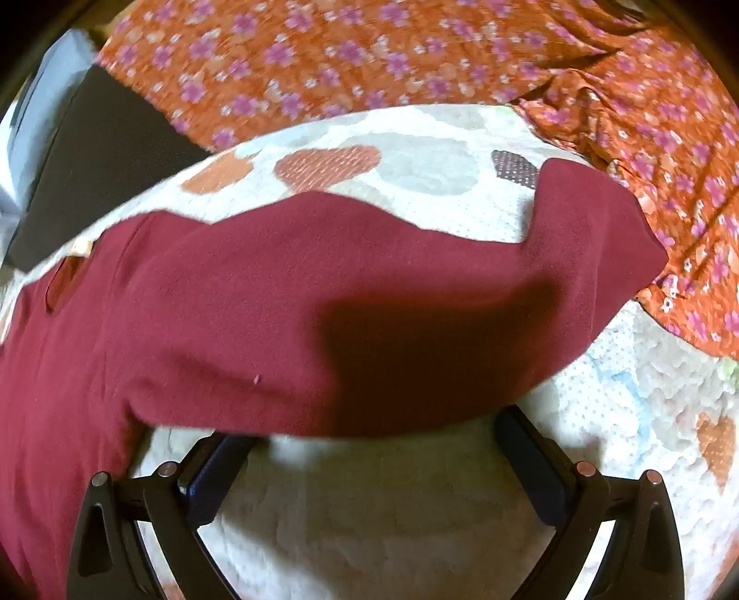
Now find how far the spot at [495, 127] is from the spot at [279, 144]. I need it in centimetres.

Best guess: 24.7 centimetres.

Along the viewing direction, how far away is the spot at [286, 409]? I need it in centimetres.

That's 10.0 centimetres.

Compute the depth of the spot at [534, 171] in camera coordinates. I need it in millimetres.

Depth: 199 millimetres.

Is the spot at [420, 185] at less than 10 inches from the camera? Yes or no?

yes

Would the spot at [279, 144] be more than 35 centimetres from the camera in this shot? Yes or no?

no

